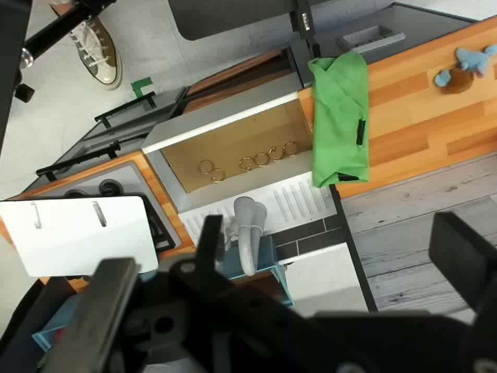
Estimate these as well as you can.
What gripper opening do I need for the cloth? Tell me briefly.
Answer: Just about 94mm.
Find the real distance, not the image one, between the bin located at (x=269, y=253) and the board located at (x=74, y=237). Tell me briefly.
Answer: Straight line: 435mm.
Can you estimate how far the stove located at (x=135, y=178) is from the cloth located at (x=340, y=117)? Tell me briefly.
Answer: Best guess: 424mm.
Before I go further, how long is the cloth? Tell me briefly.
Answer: close to 229mm
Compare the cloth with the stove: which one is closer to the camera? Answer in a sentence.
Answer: The nearer one is the cloth.
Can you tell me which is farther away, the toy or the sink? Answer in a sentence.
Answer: I think the sink.
